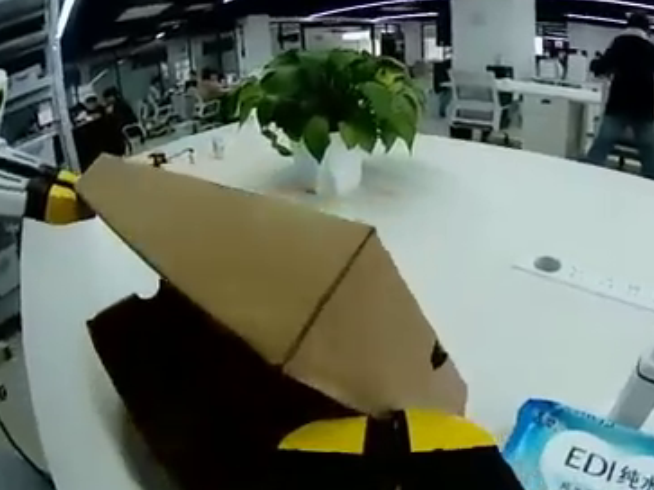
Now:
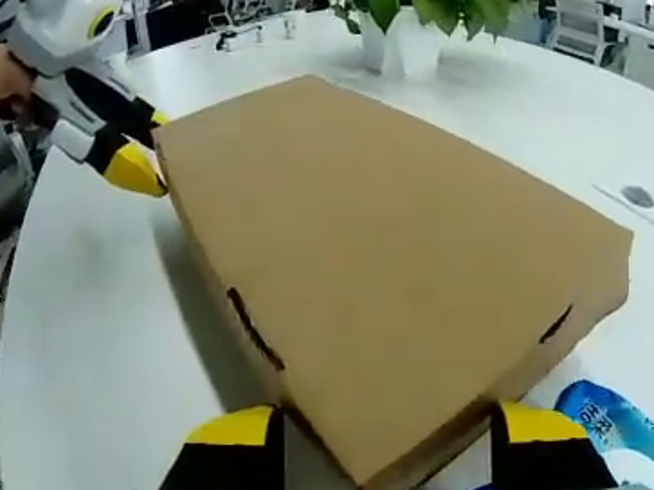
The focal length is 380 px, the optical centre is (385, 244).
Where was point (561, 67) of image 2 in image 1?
[467, 158]
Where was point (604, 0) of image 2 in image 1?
[495, 64]
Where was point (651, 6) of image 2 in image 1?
[540, 56]
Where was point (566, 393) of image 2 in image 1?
[522, 409]
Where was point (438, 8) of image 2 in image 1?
[361, 133]
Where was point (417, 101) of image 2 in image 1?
[350, 212]
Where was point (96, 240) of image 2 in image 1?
hidden
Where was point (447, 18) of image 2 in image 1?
[369, 140]
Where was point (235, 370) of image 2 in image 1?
hidden
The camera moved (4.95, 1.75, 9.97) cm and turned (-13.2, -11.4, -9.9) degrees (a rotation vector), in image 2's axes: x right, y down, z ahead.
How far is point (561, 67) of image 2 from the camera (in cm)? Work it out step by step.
In image 1: (467, 158)
Lens distortion: too large to triangulate
Depth by eye ~ 73.3 cm
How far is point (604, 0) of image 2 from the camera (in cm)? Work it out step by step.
In image 1: (495, 64)
Lens distortion: too large to triangulate
Depth by eye ~ 368.4 cm
